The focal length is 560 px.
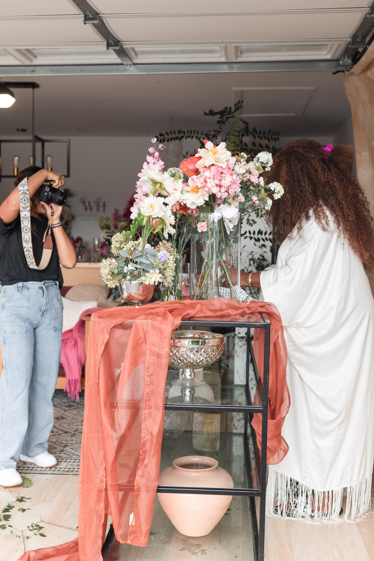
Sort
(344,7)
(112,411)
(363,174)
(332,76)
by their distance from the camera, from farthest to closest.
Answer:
(332,76), (363,174), (344,7), (112,411)

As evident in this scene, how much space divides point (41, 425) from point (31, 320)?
57cm

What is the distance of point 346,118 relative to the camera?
18.9ft

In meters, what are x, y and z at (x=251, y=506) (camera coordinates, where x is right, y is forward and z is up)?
(0.24, 2.08, -0.84)

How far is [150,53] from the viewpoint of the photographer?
2637 millimetres

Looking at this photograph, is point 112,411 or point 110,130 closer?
point 112,411

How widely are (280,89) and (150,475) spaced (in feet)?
12.6

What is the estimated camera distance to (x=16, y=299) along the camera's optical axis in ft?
8.44

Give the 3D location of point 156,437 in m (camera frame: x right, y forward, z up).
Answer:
(-0.09, 1.69, -0.48)

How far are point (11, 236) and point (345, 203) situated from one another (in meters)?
1.51

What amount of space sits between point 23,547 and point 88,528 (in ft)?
1.59

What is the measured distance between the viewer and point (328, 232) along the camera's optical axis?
7.39 feet

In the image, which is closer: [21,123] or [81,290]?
[81,290]

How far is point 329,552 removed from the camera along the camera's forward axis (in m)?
2.04

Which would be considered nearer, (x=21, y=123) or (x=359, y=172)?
(x=359, y=172)

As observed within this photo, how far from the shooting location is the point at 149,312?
1.74m

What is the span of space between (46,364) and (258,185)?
1.42m

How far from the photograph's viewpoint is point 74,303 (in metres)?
4.27

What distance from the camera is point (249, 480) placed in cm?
193

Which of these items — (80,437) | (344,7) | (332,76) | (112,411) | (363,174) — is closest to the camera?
(112,411)

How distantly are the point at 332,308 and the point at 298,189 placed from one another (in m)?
0.50

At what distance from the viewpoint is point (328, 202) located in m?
2.27

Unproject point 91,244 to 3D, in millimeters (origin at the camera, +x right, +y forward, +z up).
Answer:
(-1143, 6716, 438)
